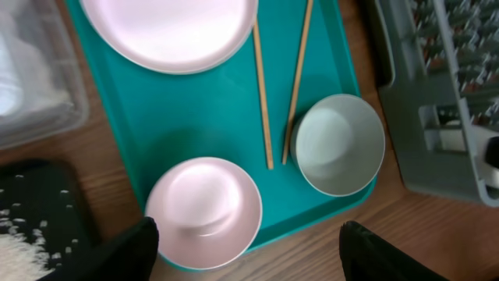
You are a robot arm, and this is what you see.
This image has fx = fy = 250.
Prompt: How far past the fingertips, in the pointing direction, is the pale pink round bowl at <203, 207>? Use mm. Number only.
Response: 170

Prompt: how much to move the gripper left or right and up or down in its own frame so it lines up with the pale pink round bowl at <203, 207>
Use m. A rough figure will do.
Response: left by 0.06 and down by 0.13

